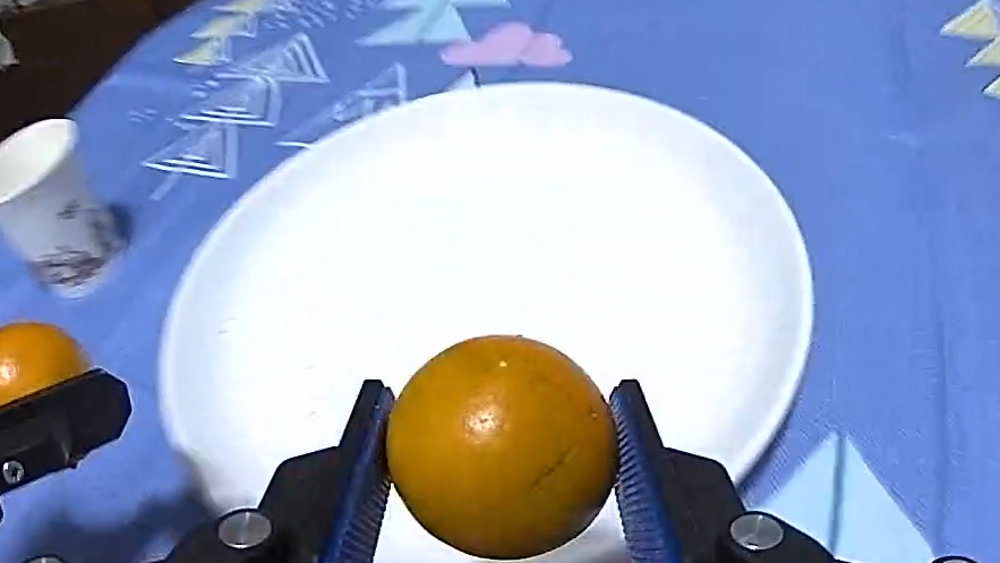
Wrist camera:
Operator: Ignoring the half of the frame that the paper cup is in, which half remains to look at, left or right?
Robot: right
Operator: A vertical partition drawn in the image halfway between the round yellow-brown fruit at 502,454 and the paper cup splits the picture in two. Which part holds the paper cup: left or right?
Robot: left
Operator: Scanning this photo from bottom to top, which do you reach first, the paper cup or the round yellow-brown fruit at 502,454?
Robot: the round yellow-brown fruit
